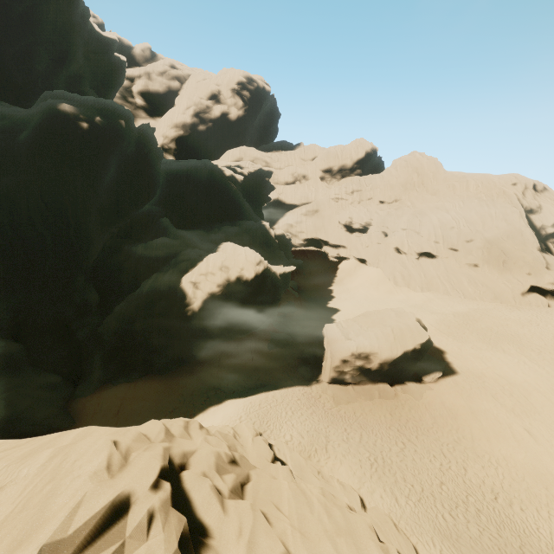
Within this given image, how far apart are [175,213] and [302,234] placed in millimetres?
34340

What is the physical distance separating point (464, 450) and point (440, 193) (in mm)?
46308

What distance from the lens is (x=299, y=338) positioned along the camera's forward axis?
3356cm

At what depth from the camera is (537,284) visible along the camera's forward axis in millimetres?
34719

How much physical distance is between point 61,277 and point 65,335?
5.45 metres

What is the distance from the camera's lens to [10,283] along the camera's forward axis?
2459 cm

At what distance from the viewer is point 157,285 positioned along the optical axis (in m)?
25.4

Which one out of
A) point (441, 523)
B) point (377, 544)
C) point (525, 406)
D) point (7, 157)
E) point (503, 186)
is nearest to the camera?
point (377, 544)

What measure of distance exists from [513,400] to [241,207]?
133ft

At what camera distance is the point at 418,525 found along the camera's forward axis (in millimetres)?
12992

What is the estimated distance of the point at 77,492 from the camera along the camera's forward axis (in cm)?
512

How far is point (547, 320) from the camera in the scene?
29.5 metres

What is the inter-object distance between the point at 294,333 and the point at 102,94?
5892cm

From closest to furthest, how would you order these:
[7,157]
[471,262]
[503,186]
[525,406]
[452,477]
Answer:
[452,477]
[525,406]
[7,157]
[471,262]
[503,186]

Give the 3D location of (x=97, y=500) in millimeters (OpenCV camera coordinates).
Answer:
(-3232, 4026, 4984)

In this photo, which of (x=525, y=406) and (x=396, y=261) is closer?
(x=525, y=406)

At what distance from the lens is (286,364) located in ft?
93.6

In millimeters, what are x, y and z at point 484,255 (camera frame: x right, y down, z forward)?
(30031, -3072, 40125)

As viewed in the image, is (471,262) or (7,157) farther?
(471,262)

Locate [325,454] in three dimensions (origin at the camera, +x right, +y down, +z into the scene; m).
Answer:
(2.99, 11.03, 17.27)

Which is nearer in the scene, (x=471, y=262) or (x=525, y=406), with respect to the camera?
(x=525, y=406)

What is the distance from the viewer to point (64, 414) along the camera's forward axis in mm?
20875

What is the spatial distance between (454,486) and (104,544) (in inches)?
729
